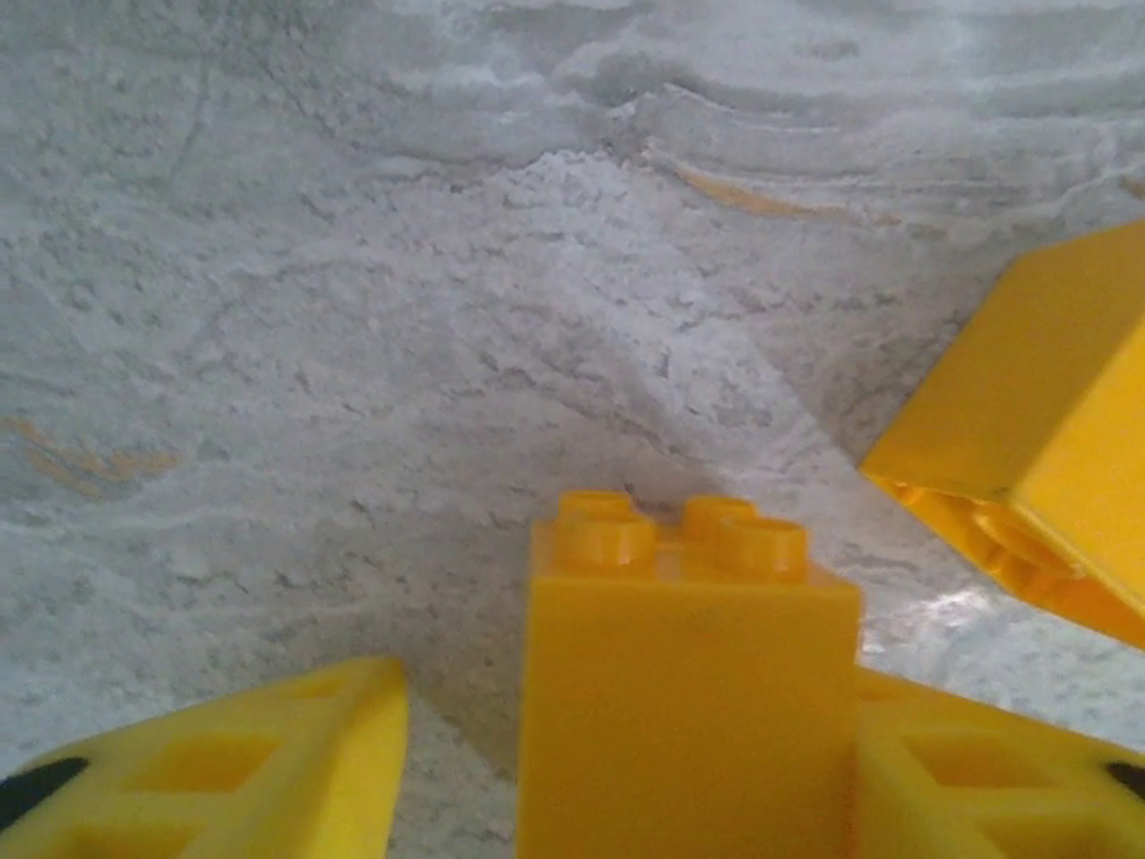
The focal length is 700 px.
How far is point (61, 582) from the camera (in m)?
0.091
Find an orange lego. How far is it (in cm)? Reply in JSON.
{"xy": [689, 720], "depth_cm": 6.4}
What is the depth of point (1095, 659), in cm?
10.2
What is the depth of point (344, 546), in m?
0.093
